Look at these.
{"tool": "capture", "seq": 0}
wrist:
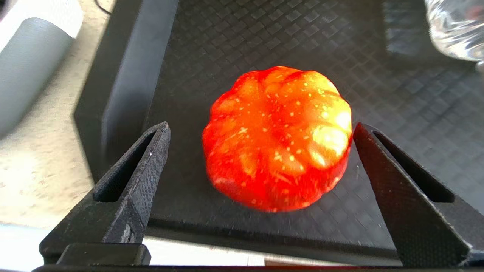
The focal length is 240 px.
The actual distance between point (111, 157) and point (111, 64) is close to 7.6 cm.
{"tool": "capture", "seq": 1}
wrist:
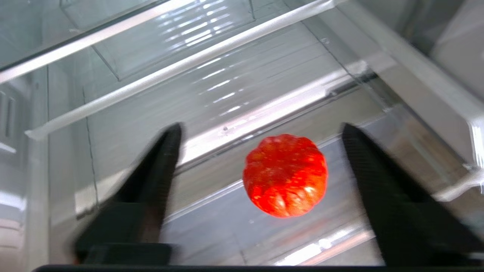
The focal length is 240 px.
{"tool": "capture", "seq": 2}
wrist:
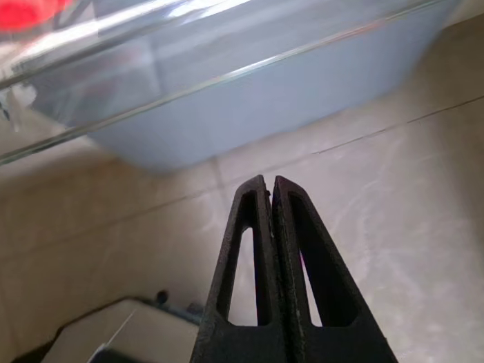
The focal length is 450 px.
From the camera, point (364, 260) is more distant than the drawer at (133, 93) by 47.5 cm.
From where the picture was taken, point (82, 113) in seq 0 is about 18.5 cm away.
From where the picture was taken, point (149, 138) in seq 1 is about 33.3 cm away.
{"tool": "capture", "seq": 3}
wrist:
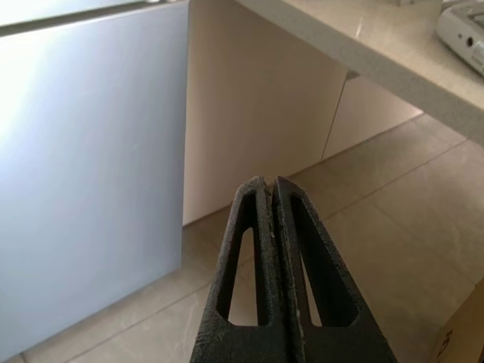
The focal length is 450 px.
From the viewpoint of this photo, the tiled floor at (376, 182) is 173.0 cm away.
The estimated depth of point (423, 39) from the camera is 63.4 cm.
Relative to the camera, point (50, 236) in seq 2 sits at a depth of 113.9 cm.
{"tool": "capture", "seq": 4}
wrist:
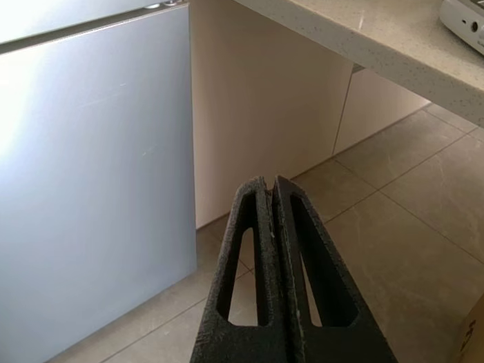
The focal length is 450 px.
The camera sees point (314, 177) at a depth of 167.2 cm.
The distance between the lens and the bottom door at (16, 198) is 76.6 cm.
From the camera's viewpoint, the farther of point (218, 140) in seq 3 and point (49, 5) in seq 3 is point (218, 140) in seq 3.
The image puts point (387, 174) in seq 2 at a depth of 108.1 cm.
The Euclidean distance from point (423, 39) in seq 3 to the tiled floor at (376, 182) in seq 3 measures 114.5 cm.
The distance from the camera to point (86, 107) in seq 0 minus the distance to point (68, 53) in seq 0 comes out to -5.7 cm.
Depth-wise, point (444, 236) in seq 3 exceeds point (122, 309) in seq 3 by 35.2 cm.
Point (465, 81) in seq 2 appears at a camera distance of 109.5 cm.
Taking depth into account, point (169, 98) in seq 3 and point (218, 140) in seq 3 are 32.2 cm apart.
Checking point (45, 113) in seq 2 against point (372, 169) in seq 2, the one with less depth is point (45, 113) in seq 2.
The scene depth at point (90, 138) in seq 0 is 18.2 cm.
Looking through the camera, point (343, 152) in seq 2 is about 109.7 cm away.
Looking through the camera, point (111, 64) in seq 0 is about 19.8 cm away.
